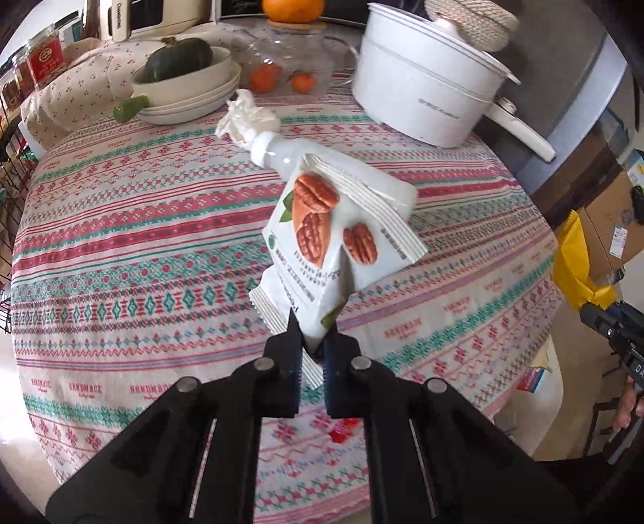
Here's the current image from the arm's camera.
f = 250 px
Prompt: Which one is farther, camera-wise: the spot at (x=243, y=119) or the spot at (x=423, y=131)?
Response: spot at (x=423, y=131)

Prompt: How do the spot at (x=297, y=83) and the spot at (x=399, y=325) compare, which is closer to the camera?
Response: spot at (x=399, y=325)

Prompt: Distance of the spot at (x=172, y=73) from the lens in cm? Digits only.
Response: 21.7

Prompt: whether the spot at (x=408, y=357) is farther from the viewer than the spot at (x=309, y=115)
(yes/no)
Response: No

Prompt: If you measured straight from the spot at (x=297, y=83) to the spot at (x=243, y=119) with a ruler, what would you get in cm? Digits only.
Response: 16.0

